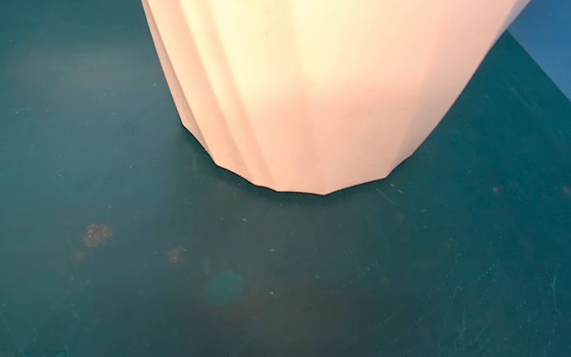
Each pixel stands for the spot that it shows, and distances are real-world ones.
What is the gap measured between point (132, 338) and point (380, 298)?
11.0 centimetres

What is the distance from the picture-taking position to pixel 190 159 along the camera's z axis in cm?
22.3

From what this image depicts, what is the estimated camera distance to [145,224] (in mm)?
195

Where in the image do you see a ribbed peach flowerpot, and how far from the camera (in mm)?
(324,27), 125 mm

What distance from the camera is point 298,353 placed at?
0.558ft

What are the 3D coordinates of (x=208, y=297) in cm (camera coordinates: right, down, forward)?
(-3.5, 5.0, 17.8)

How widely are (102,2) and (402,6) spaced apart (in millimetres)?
277

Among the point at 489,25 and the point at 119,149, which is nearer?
the point at 489,25

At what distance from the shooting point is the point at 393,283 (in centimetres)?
19.4

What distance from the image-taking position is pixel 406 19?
12.6cm

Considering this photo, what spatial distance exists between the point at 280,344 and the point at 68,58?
22.9cm

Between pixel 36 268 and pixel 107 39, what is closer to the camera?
pixel 36 268

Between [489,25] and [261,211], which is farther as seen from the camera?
[261,211]

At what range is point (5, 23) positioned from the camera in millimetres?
280

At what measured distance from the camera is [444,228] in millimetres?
216

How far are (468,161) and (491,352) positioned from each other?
0.102 metres

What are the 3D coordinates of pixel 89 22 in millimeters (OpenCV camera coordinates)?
(-152, -113, 290)

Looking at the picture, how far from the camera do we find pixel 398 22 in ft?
0.416
